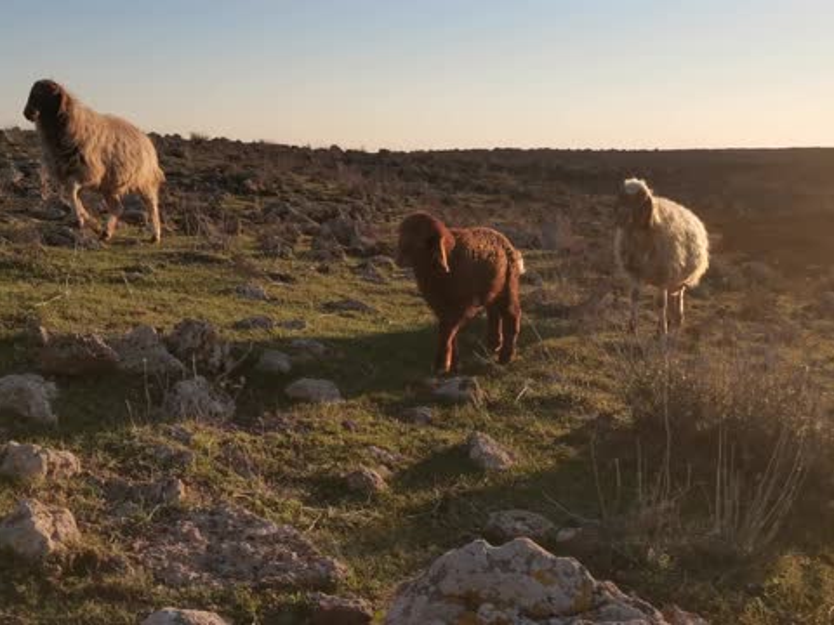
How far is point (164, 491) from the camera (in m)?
4.980
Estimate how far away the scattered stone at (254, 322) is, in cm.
843.0
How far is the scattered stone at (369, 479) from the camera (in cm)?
555.1
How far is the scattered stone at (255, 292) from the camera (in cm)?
1007.8
